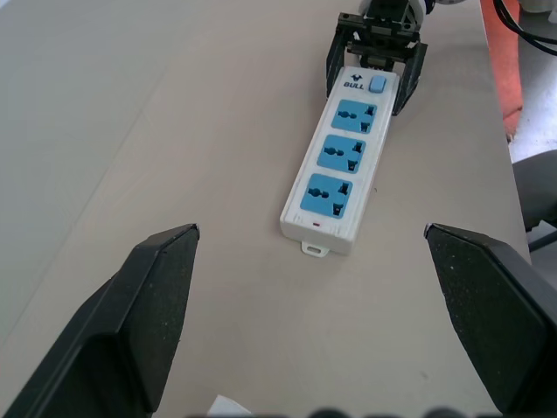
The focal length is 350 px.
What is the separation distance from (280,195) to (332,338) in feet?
0.416

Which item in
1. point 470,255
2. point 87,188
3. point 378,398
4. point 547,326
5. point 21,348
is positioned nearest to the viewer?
point 547,326

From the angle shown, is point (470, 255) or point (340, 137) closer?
point (470, 255)

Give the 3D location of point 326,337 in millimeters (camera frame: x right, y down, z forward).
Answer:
(33, 88, 233)

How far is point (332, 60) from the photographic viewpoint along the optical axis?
1.048 feet

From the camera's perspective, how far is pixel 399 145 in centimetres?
31.3

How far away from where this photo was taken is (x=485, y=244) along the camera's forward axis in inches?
2.93

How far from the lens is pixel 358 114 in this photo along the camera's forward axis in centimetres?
29.2

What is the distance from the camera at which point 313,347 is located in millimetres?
231

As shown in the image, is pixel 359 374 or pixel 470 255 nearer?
pixel 470 255

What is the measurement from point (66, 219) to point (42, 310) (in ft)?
0.287

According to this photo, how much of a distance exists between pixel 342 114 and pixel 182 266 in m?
0.245

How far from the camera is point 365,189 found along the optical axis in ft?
0.846

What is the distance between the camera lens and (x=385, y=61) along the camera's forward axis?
337 millimetres

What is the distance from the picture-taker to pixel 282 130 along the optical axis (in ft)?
1.129

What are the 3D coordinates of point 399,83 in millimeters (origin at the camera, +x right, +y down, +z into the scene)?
(109, -114, 309)

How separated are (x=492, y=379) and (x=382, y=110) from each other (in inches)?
10.04

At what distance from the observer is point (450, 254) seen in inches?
3.50

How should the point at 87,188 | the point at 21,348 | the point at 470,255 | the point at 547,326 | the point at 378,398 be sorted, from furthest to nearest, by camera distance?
the point at 87,188, the point at 21,348, the point at 378,398, the point at 470,255, the point at 547,326

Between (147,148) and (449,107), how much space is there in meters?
0.308

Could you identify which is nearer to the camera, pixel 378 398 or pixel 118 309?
pixel 118 309

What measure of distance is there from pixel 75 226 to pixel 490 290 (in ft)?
1.121

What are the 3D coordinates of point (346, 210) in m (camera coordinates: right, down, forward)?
(0.050, 0.001, 0.251)
